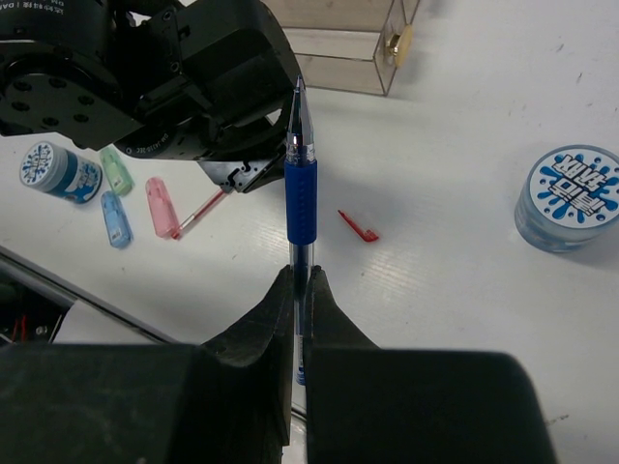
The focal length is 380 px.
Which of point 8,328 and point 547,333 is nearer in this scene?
point 547,333

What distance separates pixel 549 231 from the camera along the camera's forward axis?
0.271 metres

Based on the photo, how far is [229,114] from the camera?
22.8cm

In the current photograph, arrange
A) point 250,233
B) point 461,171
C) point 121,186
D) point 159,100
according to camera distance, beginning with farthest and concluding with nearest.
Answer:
point 121,186
point 250,233
point 461,171
point 159,100

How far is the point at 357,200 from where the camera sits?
15.27 inches

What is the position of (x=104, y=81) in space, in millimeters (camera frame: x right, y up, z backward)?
(-102, 71, -180)

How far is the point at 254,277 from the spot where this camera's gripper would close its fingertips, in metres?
0.267

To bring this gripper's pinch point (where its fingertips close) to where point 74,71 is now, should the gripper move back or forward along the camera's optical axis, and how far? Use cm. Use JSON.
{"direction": "forward", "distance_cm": 1.9}

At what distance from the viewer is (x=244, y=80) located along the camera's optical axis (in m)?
0.213

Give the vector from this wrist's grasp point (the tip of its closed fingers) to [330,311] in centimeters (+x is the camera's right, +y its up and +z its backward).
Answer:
(0.9, -0.2, 5.0)

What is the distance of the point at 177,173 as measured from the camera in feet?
1.584

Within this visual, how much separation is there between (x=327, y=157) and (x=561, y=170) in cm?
22.2

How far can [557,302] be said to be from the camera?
0.305m

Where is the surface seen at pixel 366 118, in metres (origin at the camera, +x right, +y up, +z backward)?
(0.052, 0.119, -0.409)

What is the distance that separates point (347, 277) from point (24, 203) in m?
0.530

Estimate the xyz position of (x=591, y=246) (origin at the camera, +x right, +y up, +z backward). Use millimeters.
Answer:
(223, -15, -307)

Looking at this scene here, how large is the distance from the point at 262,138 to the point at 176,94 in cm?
10.5

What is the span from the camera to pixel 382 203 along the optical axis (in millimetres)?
378

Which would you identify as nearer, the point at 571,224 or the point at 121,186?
the point at 571,224

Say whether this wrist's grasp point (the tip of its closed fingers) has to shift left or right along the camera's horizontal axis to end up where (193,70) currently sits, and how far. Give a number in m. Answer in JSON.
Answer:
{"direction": "left", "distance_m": 0.060}

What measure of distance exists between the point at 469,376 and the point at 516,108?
1.277 feet

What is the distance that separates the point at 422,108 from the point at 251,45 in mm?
240

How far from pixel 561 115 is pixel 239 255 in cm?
34.4

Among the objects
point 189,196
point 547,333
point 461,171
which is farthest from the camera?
point 189,196

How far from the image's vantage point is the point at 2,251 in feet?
1.861

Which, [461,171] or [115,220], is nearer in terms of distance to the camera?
[461,171]

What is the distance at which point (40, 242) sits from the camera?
0.543 m
